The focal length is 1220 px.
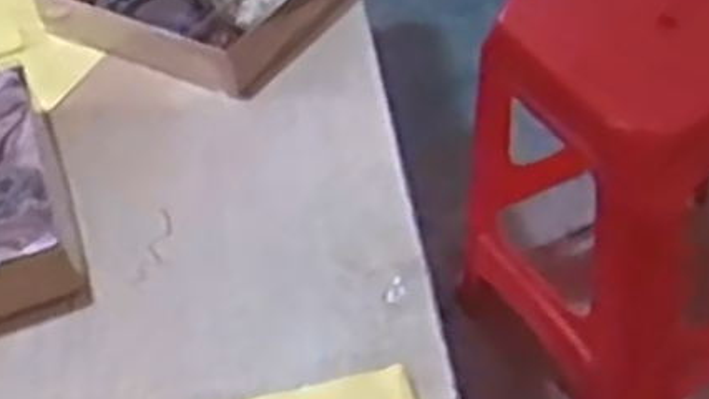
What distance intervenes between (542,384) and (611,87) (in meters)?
0.448

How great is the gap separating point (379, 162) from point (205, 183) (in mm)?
114

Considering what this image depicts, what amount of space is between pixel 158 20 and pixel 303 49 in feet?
0.366

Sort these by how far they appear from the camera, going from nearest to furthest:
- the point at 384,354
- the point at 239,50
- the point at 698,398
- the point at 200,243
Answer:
the point at 384,354, the point at 200,243, the point at 239,50, the point at 698,398

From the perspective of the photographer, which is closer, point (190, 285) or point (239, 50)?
point (190, 285)

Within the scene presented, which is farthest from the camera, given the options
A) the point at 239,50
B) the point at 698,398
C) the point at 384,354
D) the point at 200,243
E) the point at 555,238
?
the point at 555,238

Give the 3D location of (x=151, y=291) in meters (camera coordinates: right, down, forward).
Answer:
(-0.120, 0.054, 0.722)

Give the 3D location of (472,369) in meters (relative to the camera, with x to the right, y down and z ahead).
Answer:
(0.142, 0.205, 1.484)

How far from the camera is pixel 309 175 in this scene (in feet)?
2.518

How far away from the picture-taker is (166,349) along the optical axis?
69.7 cm

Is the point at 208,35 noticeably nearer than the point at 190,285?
No

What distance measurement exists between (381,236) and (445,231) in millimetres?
1072

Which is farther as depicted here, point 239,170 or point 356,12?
point 356,12

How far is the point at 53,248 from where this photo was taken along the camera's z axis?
2.311 feet

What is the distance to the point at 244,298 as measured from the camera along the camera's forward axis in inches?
28.09

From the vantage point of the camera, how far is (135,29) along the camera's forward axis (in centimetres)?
86.8

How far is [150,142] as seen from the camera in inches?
32.00

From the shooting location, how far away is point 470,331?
152.5 centimetres

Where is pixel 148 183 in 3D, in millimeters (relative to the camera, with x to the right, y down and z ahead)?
(-132, -10, 783)

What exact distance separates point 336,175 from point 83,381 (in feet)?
0.649

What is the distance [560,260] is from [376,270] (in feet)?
3.003

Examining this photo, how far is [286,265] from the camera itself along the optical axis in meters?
0.726

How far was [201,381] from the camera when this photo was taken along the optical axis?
2.235 ft
